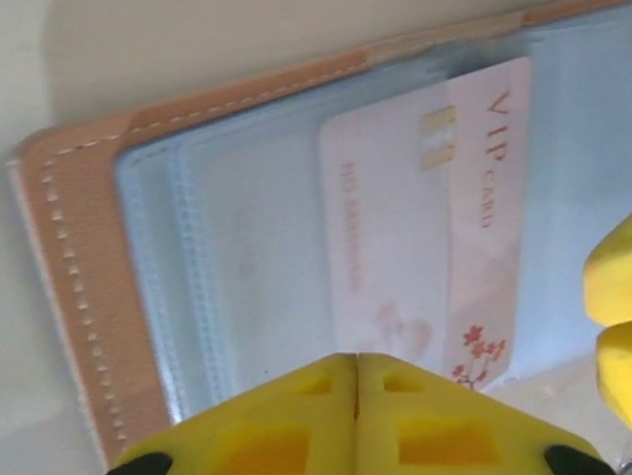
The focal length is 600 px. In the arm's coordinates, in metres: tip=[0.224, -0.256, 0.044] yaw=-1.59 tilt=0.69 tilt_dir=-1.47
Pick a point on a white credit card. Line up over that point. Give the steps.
White credit card: pixel (424, 166)
Spot straight below the gripper: (283, 322)
Offset right in the picture ≈ 0.035 m
Offset up in the picture ≈ 0.022 m
Picture right, in the arm's axes = (cos(yaw), sin(yaw)) = (cos(-1.59), sin(-1.59)) = (-0.019, -1.000)
Picture up, in the arm's axes = (-sin(yaw), cos(yaw)) = (1.000, -0.019)
Move = offset right × picture right + offset up × picture up = 0.035 × (-0.019, -1.000) + 0.022 × (1.000, -0.019) = (0.021, -0.035) m
Target = tip + move = (0.224, -0.256) + (0.021, -0.035) = (0.245, -0.291) m
Distance to move = √(0.021² + (-0.035)²) = 0.041 m
Lined up before the move (within 0.02 m)? 0.041 ≥ 0.02, so no
